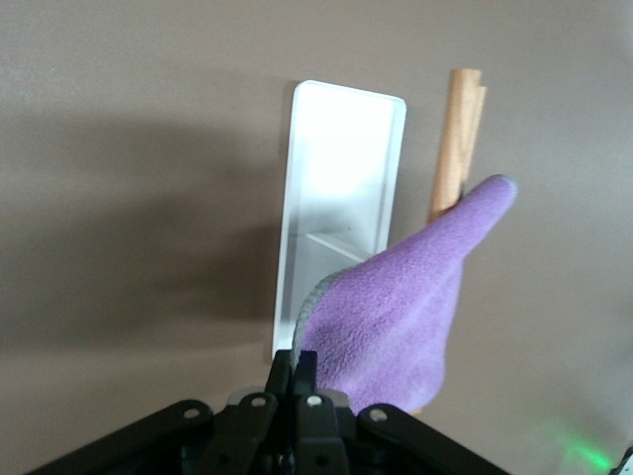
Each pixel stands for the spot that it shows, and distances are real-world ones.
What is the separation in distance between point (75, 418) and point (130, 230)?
139 millimetres

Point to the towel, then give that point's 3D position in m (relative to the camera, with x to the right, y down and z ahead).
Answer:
(406, 308), at (0.042, 0.032, 0.187)

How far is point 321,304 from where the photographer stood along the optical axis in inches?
6.80

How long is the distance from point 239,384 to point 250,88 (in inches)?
9.44

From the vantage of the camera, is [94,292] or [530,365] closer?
[94,292]

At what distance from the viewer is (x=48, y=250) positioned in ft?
0.77

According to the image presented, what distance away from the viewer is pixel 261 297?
319 millimetres

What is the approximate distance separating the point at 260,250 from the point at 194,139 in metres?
0.10

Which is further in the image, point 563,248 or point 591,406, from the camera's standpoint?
point 591,406

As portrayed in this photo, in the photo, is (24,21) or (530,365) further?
(530,365)

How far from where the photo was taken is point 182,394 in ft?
1.00

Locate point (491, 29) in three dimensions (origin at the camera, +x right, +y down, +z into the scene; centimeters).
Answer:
(16.9, -20.9, 37.4)

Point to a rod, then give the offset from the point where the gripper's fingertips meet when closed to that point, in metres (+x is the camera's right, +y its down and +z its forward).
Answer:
(456, 129), offset (0.083, -0.122, 0.039)

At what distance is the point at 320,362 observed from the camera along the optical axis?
0.555ft

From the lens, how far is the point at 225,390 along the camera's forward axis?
32.3 cm

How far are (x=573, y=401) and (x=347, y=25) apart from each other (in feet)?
2.59

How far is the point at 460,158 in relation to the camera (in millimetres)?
207

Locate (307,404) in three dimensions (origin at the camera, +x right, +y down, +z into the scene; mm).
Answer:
(-4, 49, 116)

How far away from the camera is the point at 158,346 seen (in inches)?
11.22
